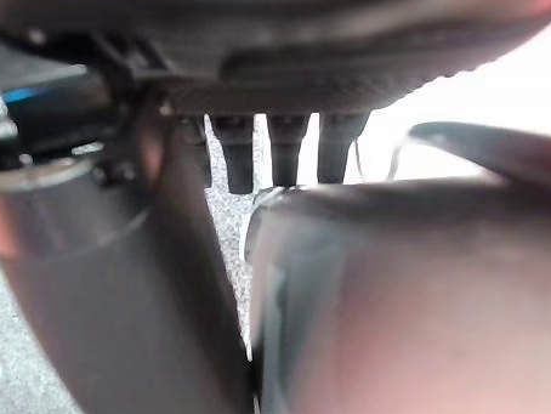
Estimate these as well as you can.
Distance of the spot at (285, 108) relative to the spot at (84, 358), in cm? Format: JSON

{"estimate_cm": 6.5}

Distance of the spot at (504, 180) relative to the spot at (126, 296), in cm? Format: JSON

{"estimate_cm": 8.1}

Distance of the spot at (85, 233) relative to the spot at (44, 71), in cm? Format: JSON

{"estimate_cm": 2.5}

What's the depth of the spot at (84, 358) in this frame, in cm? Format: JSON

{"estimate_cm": 7.1}

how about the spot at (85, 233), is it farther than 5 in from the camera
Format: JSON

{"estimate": false}

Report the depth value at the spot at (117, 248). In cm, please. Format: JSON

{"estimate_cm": 6.0}

